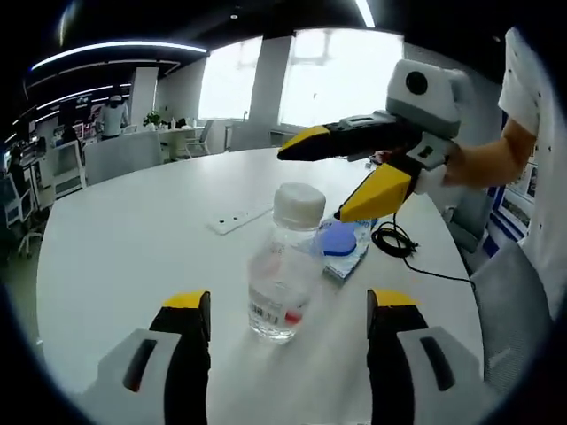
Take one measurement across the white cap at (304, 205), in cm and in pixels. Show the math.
Real size ≈ 3.0 cm
Edge pixels: (273, 204), (324, 207)
Size in the image = √((324 − 273)² + (207 − 204)²) = 51 px
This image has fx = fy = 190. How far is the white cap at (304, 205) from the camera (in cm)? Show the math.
Distance from the camera = focal length × real size / size in the image = 190 × 3.0 / 51 = 11.2 cm
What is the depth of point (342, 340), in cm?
18.6
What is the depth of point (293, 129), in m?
2.70
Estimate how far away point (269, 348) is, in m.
0.17
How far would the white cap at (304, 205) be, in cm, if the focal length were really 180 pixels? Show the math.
Distance from the camera = focal length × real size / size in the image = 180 × 3.0 / 51 = 10.6 cm
